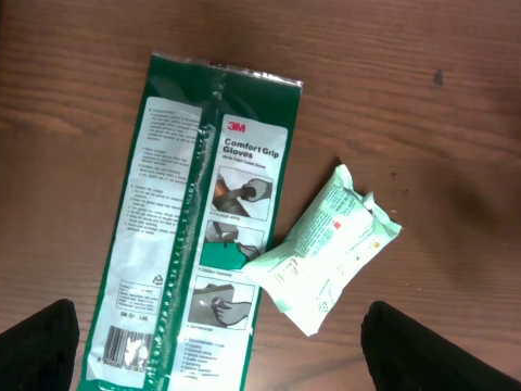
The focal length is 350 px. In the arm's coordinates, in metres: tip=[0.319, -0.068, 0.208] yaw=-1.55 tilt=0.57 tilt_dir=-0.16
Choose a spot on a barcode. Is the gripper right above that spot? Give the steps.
Barcode: at (126, 347)
Where the gripper would land: (188, 261)
Gap right in the picture ≈ -0.047 m
Gap up in the picture ≈ -0.067 m
Picture right, in the arm's axes = (cos(yaw), sin(yaw)) = (cos(-1.55), sin(-1.55)) = (0.021, -1.000)
Picture up, in the arm's axes = (-sin(yaw), cos(yaw)) = (1.000, 0.021)
Move = gap right × picture right + gap up × picture up = -0.047 × (0.021, -1.000) + (-0.067) × (1.000, 0.021) = (-0.068, 0.046) m
Target = tip + move = (0.319, -0.068) + (-0.068, 0.046) = (0.251, -0.022) m
Distance to move = √((-0.068)² + 0.046²) = 0.082 m
Lined up (within 0.02 m)? 0.082 ≥ 0.02, so no
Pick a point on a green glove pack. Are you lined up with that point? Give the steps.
Green glove pack: at (169, 340)
Where the gripper would land: (188, 261)
Gap right in the picture ≈ -0.013 m
Gap up in the picture ≈ -0.063 m
Picture right, in the arm's axes = (cos(yaw), sin(yaw)) = (cos(-1.55), sin(-1.55)) = (0.021, -1.000)
Picture up, in the arm's axes = (-sin(yaw), cos(yaw)) = (1.000, 0.021)
Move = gap right × picture right + gap up × picture up = -0.013 × (0.021, -1.000) + (-0.063) × (1.000, 0.021) = (-0.063, 0.012) m
Target = tip + move = (0.319, -0.068) + (-0.063, 0.012) = (0.256, -0.056) m
Distance to move = √((-0.063)² + 0.012²) = 0.064 m
Lined up (within 0.02 m)? 0.064 ≥ 0.02, so no
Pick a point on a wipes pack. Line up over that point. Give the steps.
Wipes pack: at (343, 229)
Where the gripper would land: (188, 261)
Gap right in the picture ≈ 0.125 m
Gap up in the picture ≈ 0.026 m
Picture right, in the arm's axes = (cos(yaw), sin(yaw)) = (cos(-1.55), sin(-1.55)) = (0.021, -1.000)
Picture up, in the arm's axes = (-sin(yaw), cos(yaw)) = (1.000, 0.021)
Move = gap right × picture right + gap up × picture up = 0.125 × (0.021, -1.000) + 0.026 × (1.000, 0.021) = (0.029, -0.124) m
Target = tip + move = (0.319, -0.068) + (0.029, -0.124) = (0.348, -0.192) m
Distance to move = √(0.029² + (-0.124)²) = 0.127 m
Lined up before moving (within 0.02 m)? 0.127 ≥ 0.02, so no
